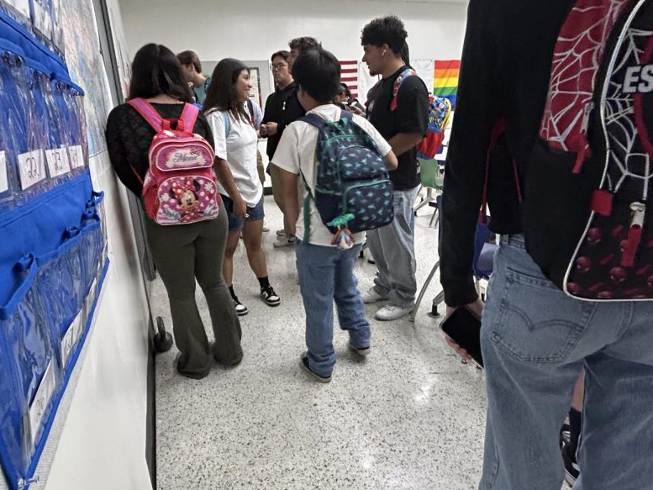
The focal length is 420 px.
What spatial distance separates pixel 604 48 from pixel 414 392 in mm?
1510

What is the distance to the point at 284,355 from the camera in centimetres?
200

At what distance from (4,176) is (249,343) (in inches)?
71.3

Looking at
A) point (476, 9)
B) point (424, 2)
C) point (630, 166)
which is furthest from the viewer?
point (424, 2)

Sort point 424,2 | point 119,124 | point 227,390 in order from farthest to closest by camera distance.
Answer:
point 424,2 > point 227,390 > point 119,124

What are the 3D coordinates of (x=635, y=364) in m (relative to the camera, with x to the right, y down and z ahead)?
(0.44, 0.17, 0.63)

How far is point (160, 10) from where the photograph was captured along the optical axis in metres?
5.10

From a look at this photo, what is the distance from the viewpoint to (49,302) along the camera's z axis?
468mm

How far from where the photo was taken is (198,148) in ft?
4.67

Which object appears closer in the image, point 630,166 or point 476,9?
point 630,166

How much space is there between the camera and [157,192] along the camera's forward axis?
137 cm

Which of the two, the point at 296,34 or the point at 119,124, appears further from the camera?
the point at 296,34

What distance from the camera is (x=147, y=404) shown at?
1.45 meters

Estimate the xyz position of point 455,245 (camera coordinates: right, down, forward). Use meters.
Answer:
(0.22, 0.00, 0.74)

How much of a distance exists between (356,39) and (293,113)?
3952 mm

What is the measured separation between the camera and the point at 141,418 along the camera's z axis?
119 centimetres

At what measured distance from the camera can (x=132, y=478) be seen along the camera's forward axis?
830 mm

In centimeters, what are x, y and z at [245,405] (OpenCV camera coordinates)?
(-33, 65, 165)

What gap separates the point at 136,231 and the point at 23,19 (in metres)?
2.02

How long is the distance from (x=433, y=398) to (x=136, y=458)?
1173 millimetres

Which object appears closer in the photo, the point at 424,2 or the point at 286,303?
the point at 286,303

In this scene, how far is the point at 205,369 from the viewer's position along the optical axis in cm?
180

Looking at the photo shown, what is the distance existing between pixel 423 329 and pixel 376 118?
1.12 meters
